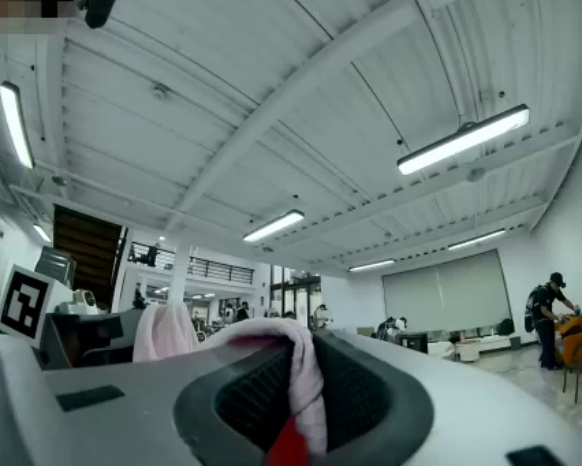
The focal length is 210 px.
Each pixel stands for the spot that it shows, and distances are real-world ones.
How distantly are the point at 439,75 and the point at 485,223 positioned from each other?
10.818 ft

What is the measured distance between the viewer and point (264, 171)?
2.337m

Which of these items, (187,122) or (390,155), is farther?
(390,155)

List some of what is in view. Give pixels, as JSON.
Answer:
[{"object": "cloth", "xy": [297, 386]}]

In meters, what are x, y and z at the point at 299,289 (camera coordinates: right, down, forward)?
(0.215, 1.424, 5.185)

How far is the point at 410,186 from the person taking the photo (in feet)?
7.926

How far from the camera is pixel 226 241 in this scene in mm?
4360

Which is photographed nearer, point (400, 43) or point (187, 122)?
point (400, 43)

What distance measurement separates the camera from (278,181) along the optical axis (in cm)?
251.4

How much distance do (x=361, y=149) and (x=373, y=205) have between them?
106.3cm

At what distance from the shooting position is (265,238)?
170.72 inches

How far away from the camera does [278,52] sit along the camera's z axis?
112.3 centimetres

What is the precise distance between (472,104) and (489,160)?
2.930 feet

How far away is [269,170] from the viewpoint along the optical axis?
7.569 ft

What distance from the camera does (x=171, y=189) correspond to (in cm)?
264.8

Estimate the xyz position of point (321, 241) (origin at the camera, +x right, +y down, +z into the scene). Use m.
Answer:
(0.653, 0.175, 4.391)

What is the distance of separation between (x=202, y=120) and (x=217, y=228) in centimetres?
247.2

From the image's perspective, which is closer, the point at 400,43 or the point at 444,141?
the point at 400,43
